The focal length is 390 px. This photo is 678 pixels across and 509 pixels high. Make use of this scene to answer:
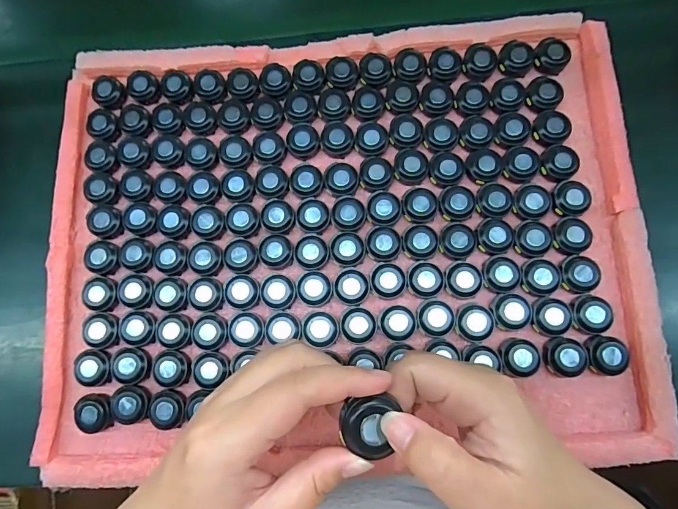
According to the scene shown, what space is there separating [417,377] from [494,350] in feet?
0.516

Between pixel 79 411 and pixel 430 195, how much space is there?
0.333 metres

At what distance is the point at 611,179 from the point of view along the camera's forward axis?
32.6 centimetres

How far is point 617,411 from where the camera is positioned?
0.294 metres

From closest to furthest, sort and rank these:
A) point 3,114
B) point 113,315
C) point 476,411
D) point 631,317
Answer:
point 476,411, point 631,317, point 113,315, point 3,114

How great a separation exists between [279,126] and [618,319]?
32.9 centimetres

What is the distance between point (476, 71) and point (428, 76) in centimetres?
4.2

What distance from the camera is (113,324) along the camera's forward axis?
0.325 m

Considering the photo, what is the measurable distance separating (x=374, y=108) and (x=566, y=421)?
0.299 metres

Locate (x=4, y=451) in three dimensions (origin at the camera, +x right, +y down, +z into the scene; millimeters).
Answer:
(-297, 175, 342)

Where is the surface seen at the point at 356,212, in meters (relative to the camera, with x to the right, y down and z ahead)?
(0.015, -0.035, 0.331)

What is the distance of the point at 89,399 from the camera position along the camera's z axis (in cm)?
31.3

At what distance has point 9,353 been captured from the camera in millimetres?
351

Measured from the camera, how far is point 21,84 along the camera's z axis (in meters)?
0.459

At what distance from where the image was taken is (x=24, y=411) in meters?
0.352

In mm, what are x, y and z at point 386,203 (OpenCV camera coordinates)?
(40, -42, 330)

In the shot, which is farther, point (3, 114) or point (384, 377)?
point (3, 114)

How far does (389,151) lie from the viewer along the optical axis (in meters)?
0.351

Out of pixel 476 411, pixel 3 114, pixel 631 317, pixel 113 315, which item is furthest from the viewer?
pixel 3 114

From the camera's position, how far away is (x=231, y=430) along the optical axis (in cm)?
15.1

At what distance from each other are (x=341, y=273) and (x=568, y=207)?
192mm

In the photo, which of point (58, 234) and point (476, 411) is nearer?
point (476, 411)

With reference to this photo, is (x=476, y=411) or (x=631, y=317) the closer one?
(x=476, y=411)
